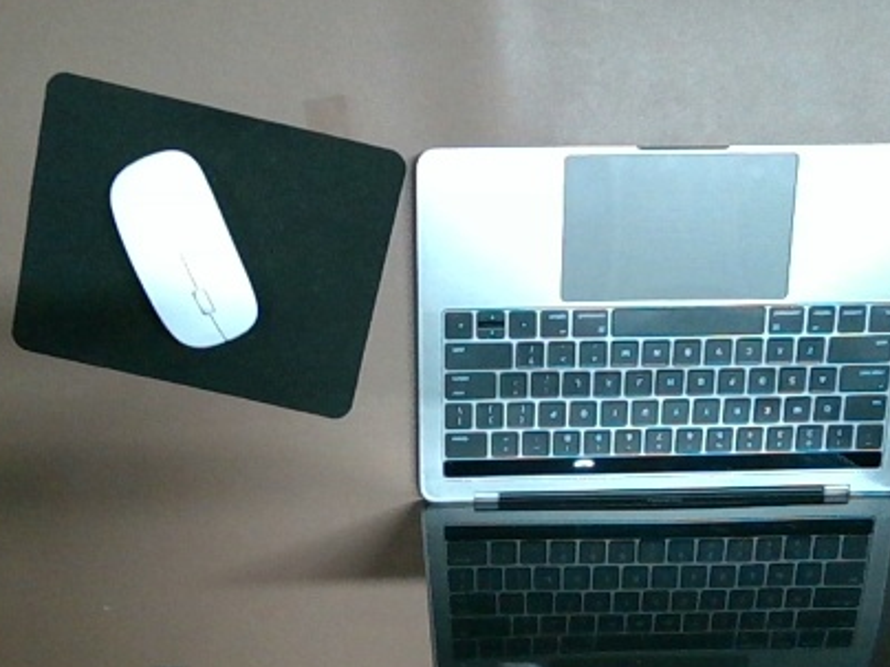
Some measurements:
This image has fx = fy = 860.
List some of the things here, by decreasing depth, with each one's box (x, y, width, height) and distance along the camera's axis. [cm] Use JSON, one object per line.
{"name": "black mouse pad", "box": [13, 75, 392, 341], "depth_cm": 48.9}
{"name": "white computer mouse", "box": [110, 150, 148, 198], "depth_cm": 47.5}

